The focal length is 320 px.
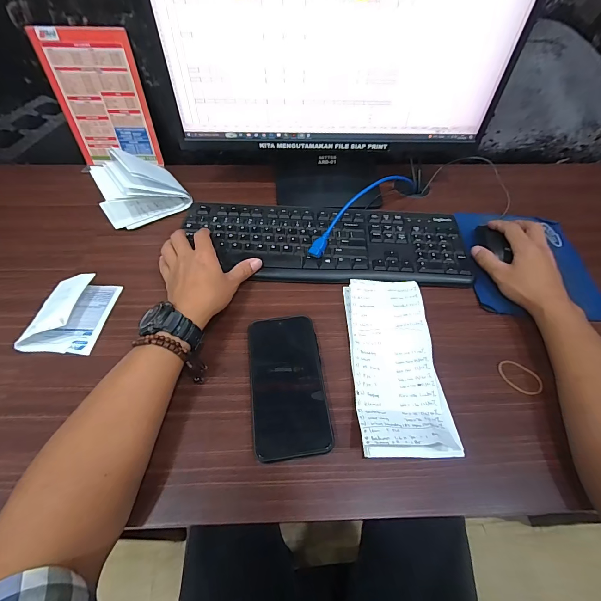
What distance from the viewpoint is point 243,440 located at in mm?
325

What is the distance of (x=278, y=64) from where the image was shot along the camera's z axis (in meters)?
0.44

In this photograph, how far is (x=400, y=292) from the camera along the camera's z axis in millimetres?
418

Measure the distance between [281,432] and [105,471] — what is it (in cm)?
15.3

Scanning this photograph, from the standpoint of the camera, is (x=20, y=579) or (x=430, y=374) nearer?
(x=20, y=579)

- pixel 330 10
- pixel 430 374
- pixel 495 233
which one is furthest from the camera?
pixel 495 233

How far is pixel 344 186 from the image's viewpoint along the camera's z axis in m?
0.62

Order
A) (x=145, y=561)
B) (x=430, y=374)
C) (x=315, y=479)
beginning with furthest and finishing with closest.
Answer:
(x=145, y=561) → (x=430, y=374) → (x=315, y=479)

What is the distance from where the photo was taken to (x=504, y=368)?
377 millimetres

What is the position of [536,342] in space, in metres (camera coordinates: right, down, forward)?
(0.290, 0.052, 0.390)

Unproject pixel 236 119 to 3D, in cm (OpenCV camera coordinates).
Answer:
(-10.0, -28.4, 49.8)

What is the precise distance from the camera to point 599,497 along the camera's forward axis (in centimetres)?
28.4

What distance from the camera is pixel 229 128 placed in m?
0.51

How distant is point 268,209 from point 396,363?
318 mm

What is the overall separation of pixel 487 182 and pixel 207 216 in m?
0.49

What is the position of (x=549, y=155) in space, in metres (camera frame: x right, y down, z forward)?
(0.536, -0.312, 0.682)

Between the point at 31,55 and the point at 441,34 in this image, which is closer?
the point at 441,34

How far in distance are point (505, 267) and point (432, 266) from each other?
89mm

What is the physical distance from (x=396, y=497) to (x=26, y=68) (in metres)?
0.83

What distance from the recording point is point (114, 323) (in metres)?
0.41

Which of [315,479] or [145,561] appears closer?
[315,479]

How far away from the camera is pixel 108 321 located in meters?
0.41

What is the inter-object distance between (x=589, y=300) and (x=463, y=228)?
0.661 feet
